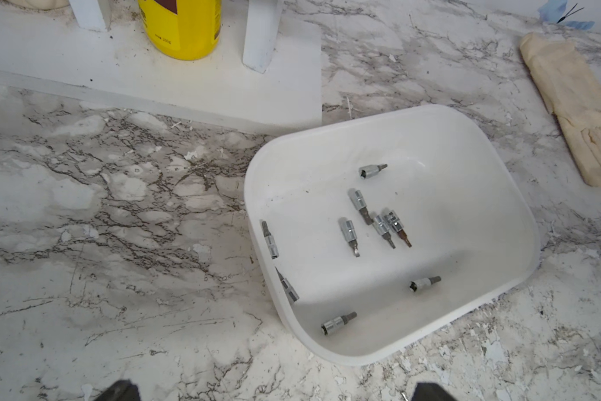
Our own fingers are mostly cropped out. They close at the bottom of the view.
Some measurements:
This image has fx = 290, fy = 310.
Operator: In 3D, how far are the fingertips from the white storage box at (x=483, y=154)?
Robot: 30 cm.
